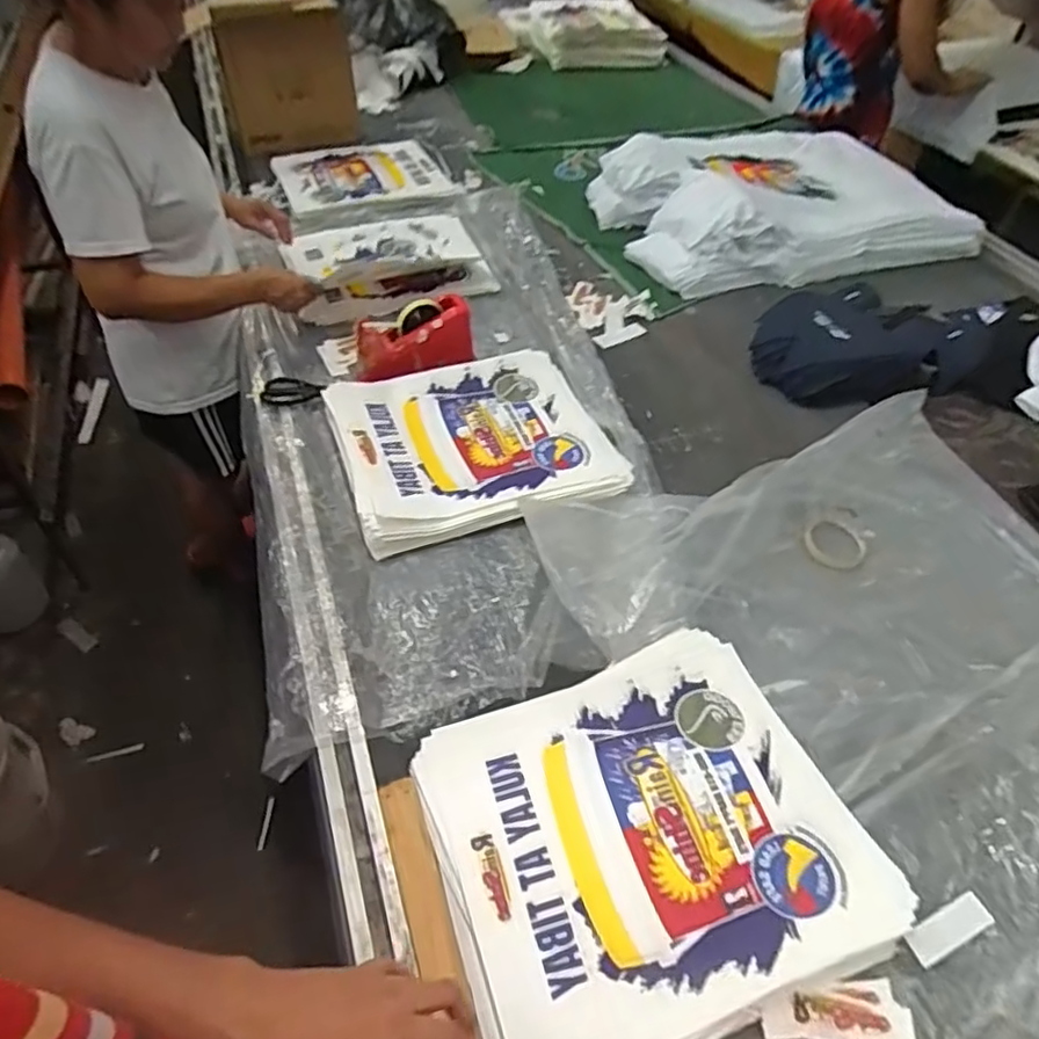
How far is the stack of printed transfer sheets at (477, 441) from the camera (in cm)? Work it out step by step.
Edge pixels: (363, 539), (631, 464)
Real size ≈ 43.4 cm
Apparent size = √((631 − 363)² + (539 − 464)²) = 278 px
Focal length ≈ 730 px
Distance from the camera = focal length × real size / apparent size = 730 × 43.4 / 278 = 114.0 cm
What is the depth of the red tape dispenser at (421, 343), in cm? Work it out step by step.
Edge pixels: (356, 349), (471, 324)
Real size ≈ 20.2 cm
Apparent size = √((471 − 356)² + (349 − 324)²) = 118 px
Distance from the camera = focal length × real size / apparent size = 730 × 20.2 / 118 = 125.0 cm
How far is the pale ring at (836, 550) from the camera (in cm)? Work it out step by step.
Edge pixels: (803, 545), (867, 545)
Real size ≈ 8.8 cm
Apparent size = 867 − 803 = 64 px
Distance from the camera = focal length × real size / apparent size = 730 × 8.8 / 64 = 100.4 cm
